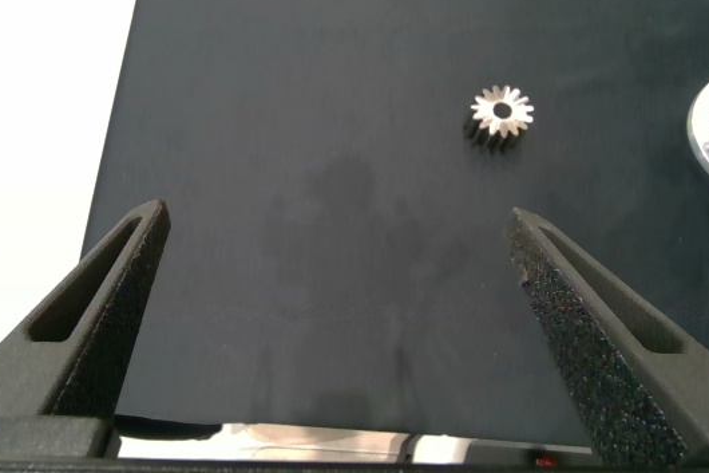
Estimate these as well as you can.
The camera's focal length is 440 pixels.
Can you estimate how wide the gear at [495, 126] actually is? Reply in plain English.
It's about 4.9 centimetres across.
